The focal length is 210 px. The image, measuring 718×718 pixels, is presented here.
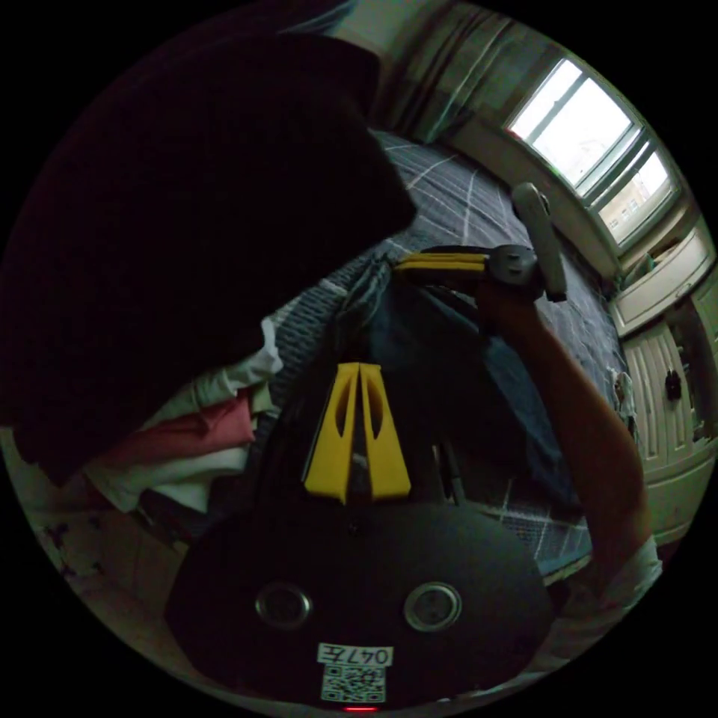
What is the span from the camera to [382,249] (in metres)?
0.403

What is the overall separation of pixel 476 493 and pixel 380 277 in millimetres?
408

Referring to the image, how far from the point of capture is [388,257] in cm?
38.9

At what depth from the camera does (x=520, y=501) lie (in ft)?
0.989

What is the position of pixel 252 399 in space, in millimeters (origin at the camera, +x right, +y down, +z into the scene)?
(-121, 37, 215)

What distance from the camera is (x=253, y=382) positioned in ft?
0.625

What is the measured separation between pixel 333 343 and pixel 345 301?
0.078 metres

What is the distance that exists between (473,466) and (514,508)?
168 mm

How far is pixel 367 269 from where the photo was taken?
358 mm

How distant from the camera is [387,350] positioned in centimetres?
33.0

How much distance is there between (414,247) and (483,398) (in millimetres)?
362

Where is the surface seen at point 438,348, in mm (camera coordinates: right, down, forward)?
(137, -31, 357)

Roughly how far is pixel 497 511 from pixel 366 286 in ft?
1.551

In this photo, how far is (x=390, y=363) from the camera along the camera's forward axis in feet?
1.066

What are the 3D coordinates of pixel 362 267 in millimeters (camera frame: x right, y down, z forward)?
(2, -181, 366)

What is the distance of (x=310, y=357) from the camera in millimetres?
282

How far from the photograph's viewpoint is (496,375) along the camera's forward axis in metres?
0.367

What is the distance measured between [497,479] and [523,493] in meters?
0.101
